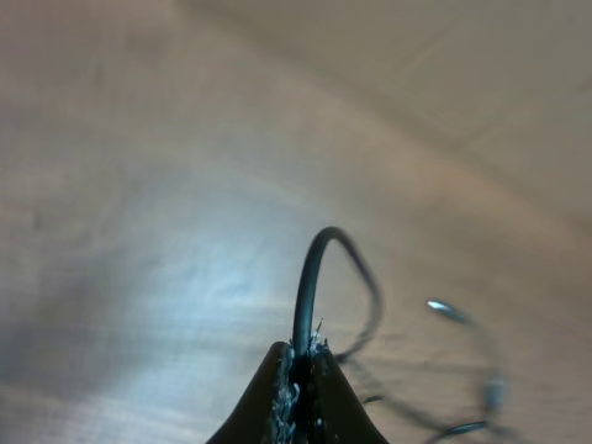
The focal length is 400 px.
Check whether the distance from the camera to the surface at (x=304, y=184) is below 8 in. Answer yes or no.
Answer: no
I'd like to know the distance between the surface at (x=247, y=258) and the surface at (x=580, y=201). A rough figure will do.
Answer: 20 in
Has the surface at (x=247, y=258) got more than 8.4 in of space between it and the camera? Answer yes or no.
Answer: yes
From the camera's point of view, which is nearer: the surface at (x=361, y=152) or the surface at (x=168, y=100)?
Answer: the surface at (x=168, y=100)
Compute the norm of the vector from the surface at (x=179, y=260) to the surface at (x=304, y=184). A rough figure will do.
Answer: 6 in
